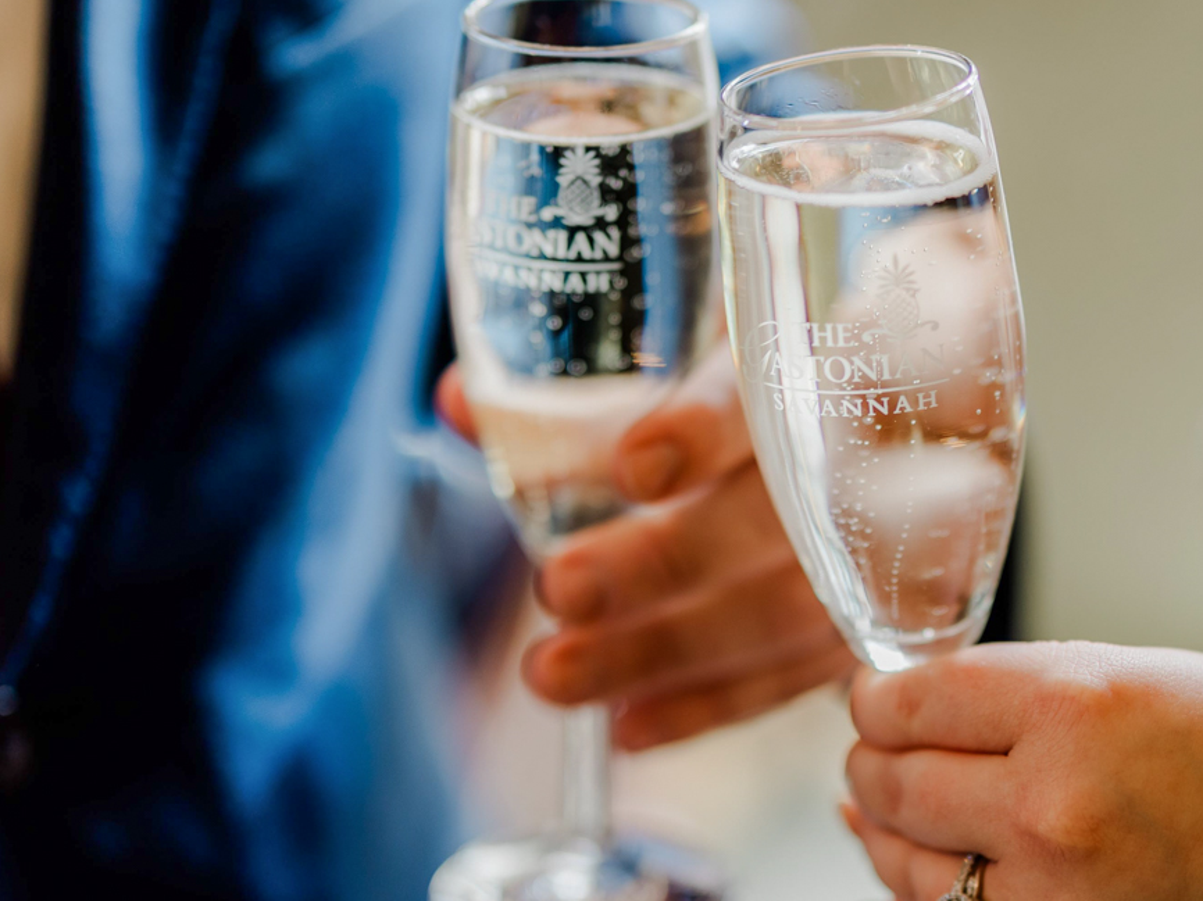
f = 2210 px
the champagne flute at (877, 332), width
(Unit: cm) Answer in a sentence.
The physical width of the champagne flute at (877, 332) comes out to 5.5 centimeters.
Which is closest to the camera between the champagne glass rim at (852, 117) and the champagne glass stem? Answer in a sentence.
Depth-wise, of the champagne glass rim at (852, 117) and the champagne glass stem, the nearer is the champagne glass rim.
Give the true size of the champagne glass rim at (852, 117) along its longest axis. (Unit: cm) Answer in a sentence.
Physically, the champagne glass rim at (852, 117) is about 4.8 centimeters in length.
